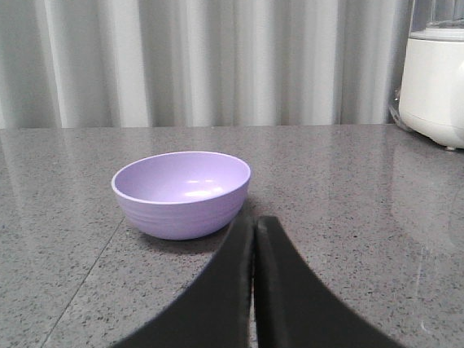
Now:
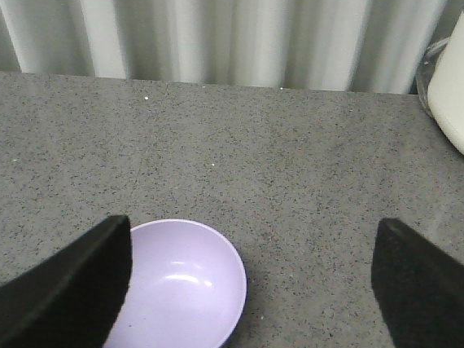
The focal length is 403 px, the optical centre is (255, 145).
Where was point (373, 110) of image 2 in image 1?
[357, 130]
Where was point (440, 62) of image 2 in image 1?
[402, 82]
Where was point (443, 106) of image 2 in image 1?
[411, 109]
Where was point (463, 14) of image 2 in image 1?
[409, 39]
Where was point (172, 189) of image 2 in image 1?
hidden
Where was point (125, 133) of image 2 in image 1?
[147, 148]
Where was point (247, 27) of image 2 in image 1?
[245, 76]
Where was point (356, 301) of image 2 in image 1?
[351, 212]
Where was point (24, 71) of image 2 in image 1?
[64, 127]
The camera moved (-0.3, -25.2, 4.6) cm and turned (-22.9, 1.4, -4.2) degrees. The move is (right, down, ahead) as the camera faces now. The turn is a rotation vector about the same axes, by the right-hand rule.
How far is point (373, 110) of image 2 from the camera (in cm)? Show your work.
In image 1: (357, 130)
Lens distortion: small
Without the rotation = (357, 130) rotated by (22.9, -1.4, 4.2) degrees = (363, -34)
Parallax in y = -34 - 110 = -144 px
Pixels from centre = -34 - 145 = -179 px
Depth = (focal length * move down - pixels from centre * move ahead) / parallax = (403 * (-25.2) - (-179) * 4.6) / (-144) = (-10155.6 - (-823.4)) / (-144) = -9332.2 / (-144) = 64.8 cm
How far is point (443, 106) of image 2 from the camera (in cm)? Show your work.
In image 1: (411, 109)
Lens distortion: small
Without the rotation = (411, 109) rotated by (22.9, -1.4, 4.2) degrees = (426, -54)
Parallax in y = -54 - 106 = -160 px
Pixels from centre = -54 - 145 = -199 px
Depth = (focal length * move down - pixels from centre * move ahead) / parallax = (403 * (-25.2) - (-199) * 4.6) / (-160) = (-10155.6 - (-915.4)) / (-160) = -9240.2 / (-160) = 57.8 cm
